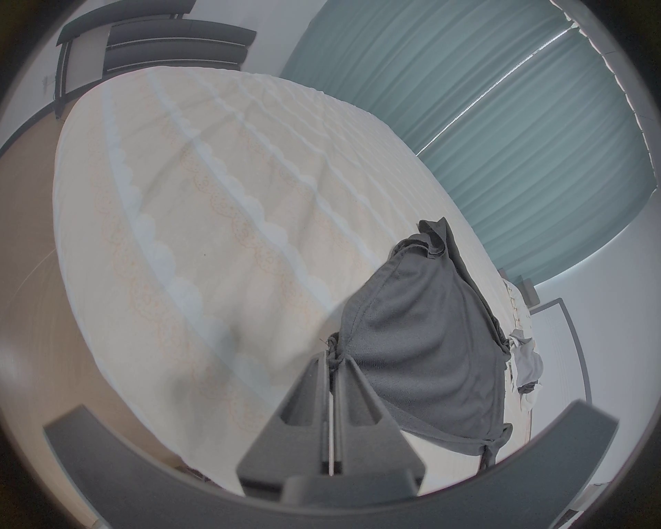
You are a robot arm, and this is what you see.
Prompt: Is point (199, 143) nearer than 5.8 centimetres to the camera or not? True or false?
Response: false

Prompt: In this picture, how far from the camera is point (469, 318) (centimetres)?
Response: 26.0 centimetres

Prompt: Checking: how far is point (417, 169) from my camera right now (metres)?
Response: 0.670 metres

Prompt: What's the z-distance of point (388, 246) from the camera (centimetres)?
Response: 21.8 centimetres

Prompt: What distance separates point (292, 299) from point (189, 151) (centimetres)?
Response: 16.0 centimetres

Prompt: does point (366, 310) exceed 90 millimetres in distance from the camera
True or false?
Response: true

